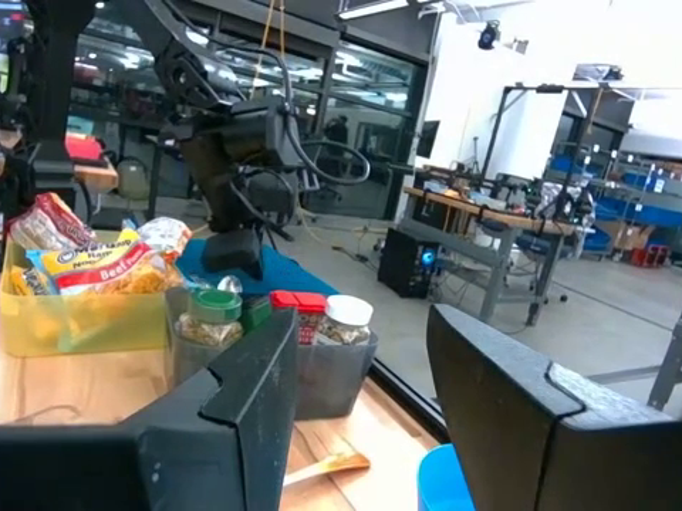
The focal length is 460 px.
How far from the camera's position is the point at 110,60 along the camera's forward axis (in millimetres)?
3829

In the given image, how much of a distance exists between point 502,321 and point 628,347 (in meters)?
1.013

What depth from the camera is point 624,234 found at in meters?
5.505

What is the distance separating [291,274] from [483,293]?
327.5 cm

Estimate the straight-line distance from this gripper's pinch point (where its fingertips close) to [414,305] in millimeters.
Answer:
3507

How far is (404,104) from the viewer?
5.385 m

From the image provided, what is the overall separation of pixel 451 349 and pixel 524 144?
189.90 inches

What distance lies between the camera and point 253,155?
0.477 m

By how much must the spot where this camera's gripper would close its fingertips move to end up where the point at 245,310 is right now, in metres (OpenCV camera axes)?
(-0.095, 0.032, 0.308)

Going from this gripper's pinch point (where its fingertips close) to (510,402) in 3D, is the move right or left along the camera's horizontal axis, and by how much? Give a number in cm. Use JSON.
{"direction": "right", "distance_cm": 1.8}

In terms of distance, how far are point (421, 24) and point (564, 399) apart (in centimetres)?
582.5

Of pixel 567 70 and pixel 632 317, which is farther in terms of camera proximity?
pixel 567 70

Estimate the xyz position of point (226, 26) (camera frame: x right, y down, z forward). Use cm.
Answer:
(-103.9, -208.6, 411.8)

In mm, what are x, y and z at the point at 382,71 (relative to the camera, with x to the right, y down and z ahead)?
(472, -2077, 5180)

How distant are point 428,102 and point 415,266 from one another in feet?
8.213

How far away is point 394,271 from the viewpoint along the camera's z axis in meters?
3.773

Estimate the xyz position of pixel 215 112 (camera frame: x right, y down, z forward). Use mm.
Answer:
(-134, -153, 486)

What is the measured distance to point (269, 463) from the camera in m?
0.076

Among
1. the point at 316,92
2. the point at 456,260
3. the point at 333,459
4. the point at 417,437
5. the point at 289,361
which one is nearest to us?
the point at 289,361

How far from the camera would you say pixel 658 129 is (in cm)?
515.0

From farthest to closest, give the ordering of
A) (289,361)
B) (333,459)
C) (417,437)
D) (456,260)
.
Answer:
1. (456,260)
2. (417,437)
3. (333,459)
4. (289,361)

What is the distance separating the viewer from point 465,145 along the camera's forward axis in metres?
4.942

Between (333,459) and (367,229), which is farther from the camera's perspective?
(367,229)

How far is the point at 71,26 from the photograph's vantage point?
0.572 metres

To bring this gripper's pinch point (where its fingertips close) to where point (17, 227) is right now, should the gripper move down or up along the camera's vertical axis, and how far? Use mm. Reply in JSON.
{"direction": "up", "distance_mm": 51}

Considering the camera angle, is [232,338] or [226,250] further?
[226,250]

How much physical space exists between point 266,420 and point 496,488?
0.128 ft
